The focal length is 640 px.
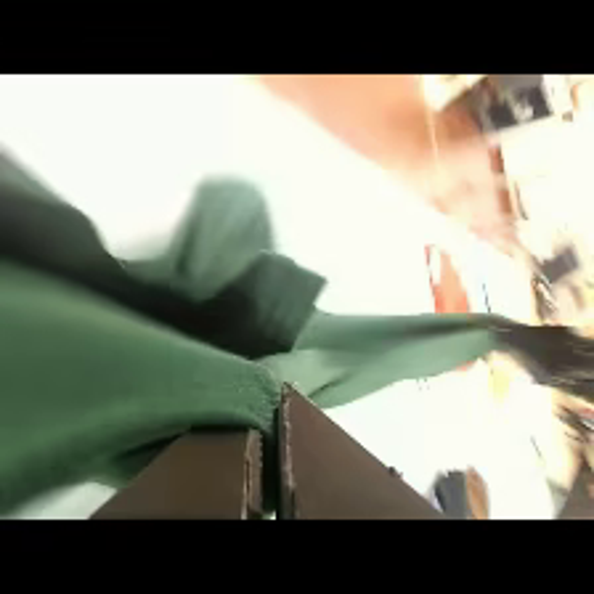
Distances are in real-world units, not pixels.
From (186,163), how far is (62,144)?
16.5cm

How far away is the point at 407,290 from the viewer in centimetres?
114.0

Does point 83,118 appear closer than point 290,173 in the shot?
Yes

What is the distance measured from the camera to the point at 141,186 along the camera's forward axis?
0.566 m

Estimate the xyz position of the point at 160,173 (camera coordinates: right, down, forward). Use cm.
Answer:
(-10.8, -12.4, 59.2)

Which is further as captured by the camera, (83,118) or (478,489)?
(478,489)

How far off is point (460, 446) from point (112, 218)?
91.1 cm

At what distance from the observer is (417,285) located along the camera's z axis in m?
1.194

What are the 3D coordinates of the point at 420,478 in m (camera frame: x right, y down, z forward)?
(0.230, 0.275, 1.022)

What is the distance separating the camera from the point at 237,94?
757 mm

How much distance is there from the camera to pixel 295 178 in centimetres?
84.6

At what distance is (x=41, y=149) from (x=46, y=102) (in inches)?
1.76

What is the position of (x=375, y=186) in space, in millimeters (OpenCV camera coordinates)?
(171, -209, 1106)

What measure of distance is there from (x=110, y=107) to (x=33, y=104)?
86 mm

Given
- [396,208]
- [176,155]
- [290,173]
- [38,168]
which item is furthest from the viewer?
[396,208]

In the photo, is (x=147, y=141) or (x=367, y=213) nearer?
(x=147, y=141)

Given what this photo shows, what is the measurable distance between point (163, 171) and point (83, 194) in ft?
0.365

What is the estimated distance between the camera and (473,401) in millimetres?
1354

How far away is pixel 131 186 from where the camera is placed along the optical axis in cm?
55.3

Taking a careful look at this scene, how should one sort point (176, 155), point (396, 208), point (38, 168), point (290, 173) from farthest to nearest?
point (396, 208), point (290, 173), point (176, 155), point (38, 168)

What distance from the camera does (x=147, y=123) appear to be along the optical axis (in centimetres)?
59.6

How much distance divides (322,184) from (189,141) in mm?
305

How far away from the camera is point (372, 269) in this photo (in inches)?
40.11
